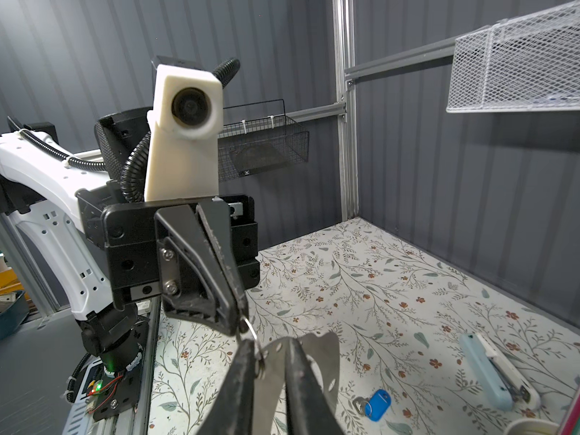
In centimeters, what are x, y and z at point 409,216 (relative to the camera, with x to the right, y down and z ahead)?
(35.2, -0.3, 76.5)

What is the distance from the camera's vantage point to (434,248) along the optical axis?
2.352 ft

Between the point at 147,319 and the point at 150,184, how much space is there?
552 mm

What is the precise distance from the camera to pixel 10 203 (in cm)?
32.5

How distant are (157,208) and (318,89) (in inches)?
31.16

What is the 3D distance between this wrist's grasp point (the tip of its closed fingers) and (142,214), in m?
0.10

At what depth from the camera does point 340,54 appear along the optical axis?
792 mm

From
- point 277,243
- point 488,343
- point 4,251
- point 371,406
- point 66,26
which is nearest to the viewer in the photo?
point 371,406

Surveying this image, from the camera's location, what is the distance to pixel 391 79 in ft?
2.26

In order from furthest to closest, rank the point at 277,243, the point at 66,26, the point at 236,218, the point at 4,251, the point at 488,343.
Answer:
1. the point at 277,243
2. the point at 4,251
3. the point at 66,26
4. the point at 488,343
5. the point at 236,218

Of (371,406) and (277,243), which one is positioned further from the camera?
(277,243)

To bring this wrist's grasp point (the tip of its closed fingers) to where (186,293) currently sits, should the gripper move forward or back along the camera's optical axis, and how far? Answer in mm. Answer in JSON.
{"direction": "forward", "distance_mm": 51}

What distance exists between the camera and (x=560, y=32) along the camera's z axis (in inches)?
12.59

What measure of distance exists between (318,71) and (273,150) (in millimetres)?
300

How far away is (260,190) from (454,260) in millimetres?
579

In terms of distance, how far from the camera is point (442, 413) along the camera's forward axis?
0.37 m

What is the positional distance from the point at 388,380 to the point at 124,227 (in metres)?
0.45

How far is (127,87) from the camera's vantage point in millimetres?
586

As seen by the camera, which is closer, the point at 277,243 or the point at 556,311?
the point at 556,311

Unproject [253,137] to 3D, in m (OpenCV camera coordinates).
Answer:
(-0.116, -0.232, 0.744)

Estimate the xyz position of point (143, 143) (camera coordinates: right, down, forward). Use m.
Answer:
(-0.117, -0.055, 0.183)

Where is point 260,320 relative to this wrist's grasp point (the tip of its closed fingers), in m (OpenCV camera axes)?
(-0.060, 0.168, 0.456)

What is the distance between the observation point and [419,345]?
463 mm

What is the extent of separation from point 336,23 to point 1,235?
1073mm

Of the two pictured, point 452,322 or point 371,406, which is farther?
point 452,322

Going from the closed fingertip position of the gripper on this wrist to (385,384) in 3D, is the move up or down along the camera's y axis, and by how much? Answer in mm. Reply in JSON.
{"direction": "down", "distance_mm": 201}

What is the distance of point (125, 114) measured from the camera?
188 millimetres
